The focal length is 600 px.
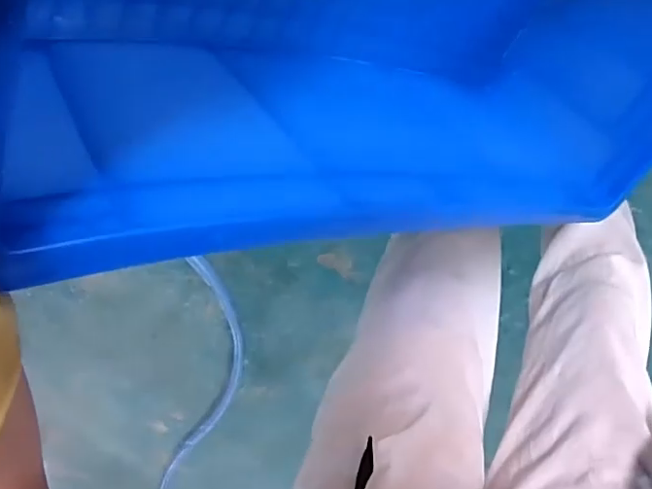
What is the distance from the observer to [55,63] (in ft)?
0.891

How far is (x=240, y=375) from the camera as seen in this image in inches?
59.71

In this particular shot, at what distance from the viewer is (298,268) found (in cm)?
121.1

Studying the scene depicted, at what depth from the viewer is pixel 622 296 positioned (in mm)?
513

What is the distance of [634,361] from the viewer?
47.1 centimetres

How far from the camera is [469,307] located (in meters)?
0.607

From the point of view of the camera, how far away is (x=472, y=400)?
0.553 m

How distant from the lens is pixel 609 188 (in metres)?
0.440

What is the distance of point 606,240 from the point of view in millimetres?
588

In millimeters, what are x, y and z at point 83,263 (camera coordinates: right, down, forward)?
(-83, 3, 193)
